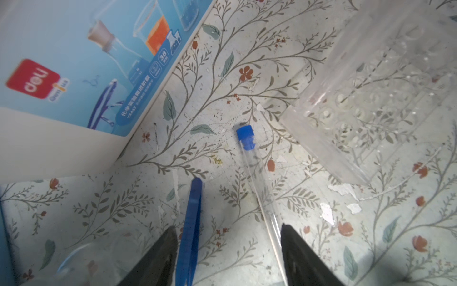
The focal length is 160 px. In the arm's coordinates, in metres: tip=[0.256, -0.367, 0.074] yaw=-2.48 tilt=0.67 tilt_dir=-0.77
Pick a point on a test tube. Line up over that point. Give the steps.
Test tube: at (254, 167)
Where the gripper would land: (234, 213)
Offset right in the picture ≈ 0.020 m
Offset up in the picture ≈ 0.040 m
Picture right, in the arm's axes = (cos(yaw), sin(yaw)) = (cos(-2.48), sin(-2.48)) = (-0.789, -0.614)
Picture up, in the arm's axes = (-sin(yaw), cos(yaw)) = (0.614, -0.789)
Move = offset right × picture right + offset up × picture up = 0.020 × (-0.789, -0.614) + 0.040 × (0.614, -0.789) = (0.009, -0.044) m
New position = tip + move = (0.256, -0.367) + (0.009, -0.044) = (0.265, -0.411) m
Distance to move = √(0.009² + (-0.044)²) = 0.045 m
Lined up before the move (within 0.02 m)? 0.045 ≥ 0.02, so no
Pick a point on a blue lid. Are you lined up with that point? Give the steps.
Blue lid: at (245, 132)
Where the gripper would land: (234, 213)
Offset right in the picture ≈ 0.012 m
Offset up in the picture ≈ 0.069 m
Picture right, in the arm's axes = (cos(yaw), sin(yaw)) = (cos(-2.48), sin(-2.48)) = (-0.789, -0.614)
Picture up, in the arm's axes = (-sin(yaw), cos(yaw)) = (0.614, -0.789)
Move = offset right × picture right + offset up × picture up = 0.012 × (-0.789, -0.614) + 0.069 × (0.614, -0.789) = (0.033, -0.062) m
New position = tip + move = (0.256, -0.367) + (0.033, -0.062) = (0.289, -0.429) m
Distance to move = √(0.033² + (-0.062)²) = 0.070 m
Lined up (within 0.02 m)? 0.070 ≥ 0.02, so no
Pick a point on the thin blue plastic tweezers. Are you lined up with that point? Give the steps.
Thin blue plastic tweezers: at (186, 264)
Where the gripper would land: (234, 213)
Offset right in the picture ≈ -0.039 m
Offset up in the picture ≈ -0.033 m
Picture right, in the arm's axes = (cos(yaw), sin(yaw)) = (cos(-2.48), sin(-2.48)) = (-0.789, -0.614)
Picture up, in the arm's axes = (-sin(yaw), cos(yaw)) = (0.614, -0.789)
Move = offset right × picture right + offset up × picture up = -0.039 × (-0.789, -0.614) + (-0.033) × (0.614, -0.789) = (0.011, 0.050) m
New position = tip + move = (0.256, -0.367) + (0.011, 0.050) = (0.267, -0.317) m
Distance to move = √(0.011² + 0.050²) = 0.051 m
Lined up (within 0.02 m)? 0.051 ≥ 0.02, so no
